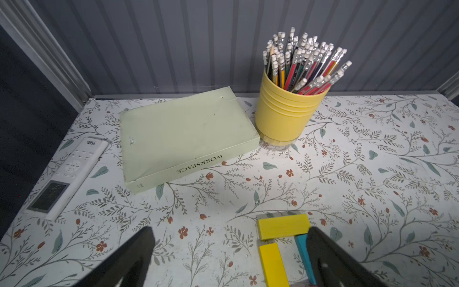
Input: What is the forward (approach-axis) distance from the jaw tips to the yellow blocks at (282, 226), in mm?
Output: Around 122 millimetres
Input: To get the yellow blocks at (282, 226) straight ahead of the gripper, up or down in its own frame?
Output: Down
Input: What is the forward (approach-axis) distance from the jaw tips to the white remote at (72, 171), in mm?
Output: Around 189 millimetres
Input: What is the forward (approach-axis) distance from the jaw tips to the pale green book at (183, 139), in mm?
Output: Around 240 millimetres
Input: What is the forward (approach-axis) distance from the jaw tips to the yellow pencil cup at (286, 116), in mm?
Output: Around 212 millimetres
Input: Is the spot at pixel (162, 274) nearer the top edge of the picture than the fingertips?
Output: No
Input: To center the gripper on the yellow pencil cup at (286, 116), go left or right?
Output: Right
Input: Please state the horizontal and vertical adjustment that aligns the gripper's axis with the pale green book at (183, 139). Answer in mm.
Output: 95 millimetres left and 57 millimetres down
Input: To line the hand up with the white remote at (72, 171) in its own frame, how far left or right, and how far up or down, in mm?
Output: 302 millimetres left and 96 millimetres down
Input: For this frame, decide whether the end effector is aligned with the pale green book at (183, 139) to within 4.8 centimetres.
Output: No
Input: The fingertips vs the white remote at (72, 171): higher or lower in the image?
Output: Lower
